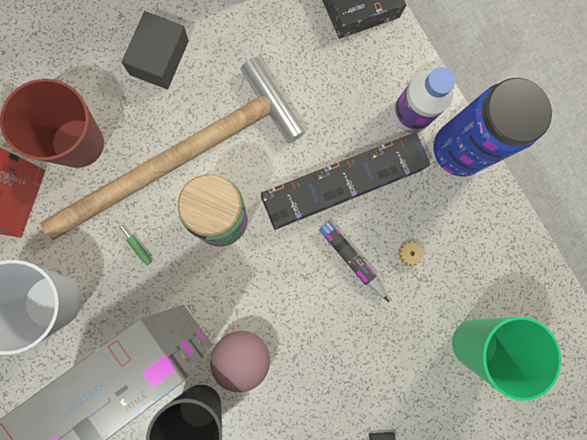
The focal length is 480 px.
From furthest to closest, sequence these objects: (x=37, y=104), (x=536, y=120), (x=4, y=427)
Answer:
(x=37, y=104)
(x=536, y=120)
(x=4, y=427)

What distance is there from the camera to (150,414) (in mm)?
560

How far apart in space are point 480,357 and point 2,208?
0.524 m

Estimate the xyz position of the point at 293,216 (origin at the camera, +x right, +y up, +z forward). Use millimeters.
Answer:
(1, 5, 561)

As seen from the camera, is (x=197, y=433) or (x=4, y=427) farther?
(x=197, y=433)

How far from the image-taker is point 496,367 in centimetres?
56.4

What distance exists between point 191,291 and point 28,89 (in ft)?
0.915

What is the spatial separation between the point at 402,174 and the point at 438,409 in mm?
290

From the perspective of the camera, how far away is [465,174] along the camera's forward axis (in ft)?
1.958

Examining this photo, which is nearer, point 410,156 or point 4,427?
point 4,427

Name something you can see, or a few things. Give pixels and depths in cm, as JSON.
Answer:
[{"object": "jar", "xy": [212, 209], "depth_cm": 46.4}, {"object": "marker", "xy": [352, 258], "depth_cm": 57.8}, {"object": "plug", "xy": [137, 247], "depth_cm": 57.2}, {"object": "hammer", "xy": [184, 151], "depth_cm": 57.4}]

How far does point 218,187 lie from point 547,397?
1.582ft

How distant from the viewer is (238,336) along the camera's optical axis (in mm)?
528

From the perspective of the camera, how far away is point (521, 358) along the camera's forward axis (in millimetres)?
539

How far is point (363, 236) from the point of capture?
0.600m

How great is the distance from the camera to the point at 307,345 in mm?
580

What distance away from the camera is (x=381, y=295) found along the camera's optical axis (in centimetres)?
58.1

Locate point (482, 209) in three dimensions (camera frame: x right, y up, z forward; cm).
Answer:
(24.6, 1.4, 61.5)
